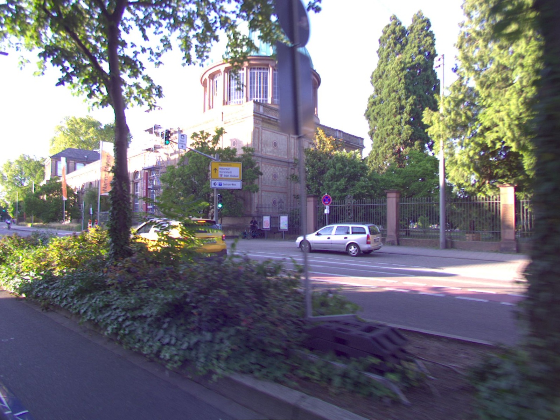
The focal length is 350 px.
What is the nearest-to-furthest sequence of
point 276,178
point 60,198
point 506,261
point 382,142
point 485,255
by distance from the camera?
point 506,261 → point 485,255 → point 276,178 → point 382,142 → point 60,198

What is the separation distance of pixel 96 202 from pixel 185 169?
18566mm

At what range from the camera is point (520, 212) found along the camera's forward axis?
682 inches

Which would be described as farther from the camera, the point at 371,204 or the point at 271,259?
the point at 371,204

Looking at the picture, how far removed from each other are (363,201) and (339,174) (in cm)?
241

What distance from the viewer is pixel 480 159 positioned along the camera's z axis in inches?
724

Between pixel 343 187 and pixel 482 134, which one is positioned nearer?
pixel 482 134

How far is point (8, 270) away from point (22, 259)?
1304 mm

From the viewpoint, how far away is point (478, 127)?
16.6m

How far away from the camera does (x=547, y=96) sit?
89.2 inches

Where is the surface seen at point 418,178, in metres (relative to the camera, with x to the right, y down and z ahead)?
(12.46, -2.74, 31.93)

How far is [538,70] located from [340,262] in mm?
12074

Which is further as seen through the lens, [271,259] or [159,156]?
[159,156]

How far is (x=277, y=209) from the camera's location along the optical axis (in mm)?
26150

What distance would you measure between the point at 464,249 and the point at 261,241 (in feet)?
41.5

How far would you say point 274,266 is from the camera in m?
11.9

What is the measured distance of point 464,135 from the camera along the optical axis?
16.9 m

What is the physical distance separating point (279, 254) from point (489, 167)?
11.4 meters

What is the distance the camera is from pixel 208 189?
925 inches

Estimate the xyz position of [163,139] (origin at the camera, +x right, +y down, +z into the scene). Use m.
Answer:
(-12.55, -7.45, 37.37)

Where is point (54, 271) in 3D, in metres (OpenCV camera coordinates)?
(-4.79, 1.26, 7.27)

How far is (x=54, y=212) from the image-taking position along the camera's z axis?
56380 mm

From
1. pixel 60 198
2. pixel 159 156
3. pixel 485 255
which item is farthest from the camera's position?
pixel 60 198
